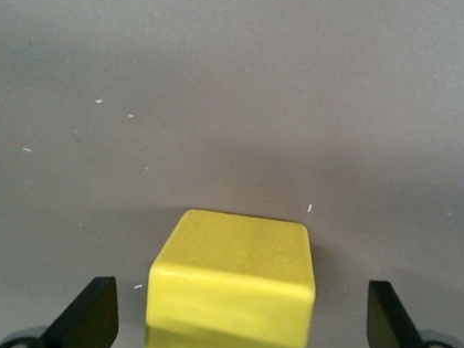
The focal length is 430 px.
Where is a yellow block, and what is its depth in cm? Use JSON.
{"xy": [231, 296], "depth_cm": 12.0}
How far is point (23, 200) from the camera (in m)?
0.170
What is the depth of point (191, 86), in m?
0.161
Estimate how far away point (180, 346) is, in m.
0.122
